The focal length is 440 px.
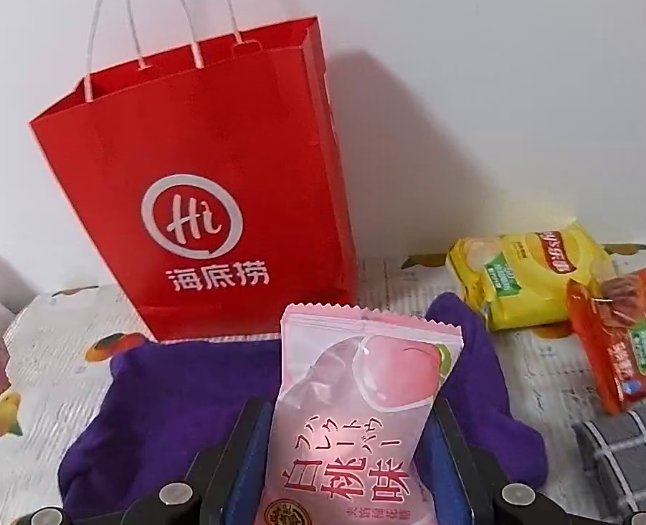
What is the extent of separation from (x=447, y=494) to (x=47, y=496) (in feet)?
1.31

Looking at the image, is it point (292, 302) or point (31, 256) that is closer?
point (292, 302)

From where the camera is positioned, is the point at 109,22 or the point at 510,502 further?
the point at 109,22

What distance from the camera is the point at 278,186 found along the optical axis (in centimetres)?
32.2

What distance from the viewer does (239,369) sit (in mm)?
382

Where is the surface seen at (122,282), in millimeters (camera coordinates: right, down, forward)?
(-198, 16, 404)

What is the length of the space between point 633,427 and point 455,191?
0.29 meters

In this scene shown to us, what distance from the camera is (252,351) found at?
38.1cm

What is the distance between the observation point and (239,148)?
300 mm

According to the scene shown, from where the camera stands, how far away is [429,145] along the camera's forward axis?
42.5cm

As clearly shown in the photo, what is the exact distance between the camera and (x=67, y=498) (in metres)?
0.27

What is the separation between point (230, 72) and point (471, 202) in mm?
300

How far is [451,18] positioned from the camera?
13.53 inches

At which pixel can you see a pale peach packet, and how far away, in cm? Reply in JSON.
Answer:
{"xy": [361, 441], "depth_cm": 9.3}

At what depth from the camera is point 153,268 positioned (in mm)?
384

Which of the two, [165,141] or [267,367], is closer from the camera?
[165,141]

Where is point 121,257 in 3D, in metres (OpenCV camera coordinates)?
(-0.187, -0.007, 0.380)

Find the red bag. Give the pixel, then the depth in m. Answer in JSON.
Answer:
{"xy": [210, 196], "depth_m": 0.328}

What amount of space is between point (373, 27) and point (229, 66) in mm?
165
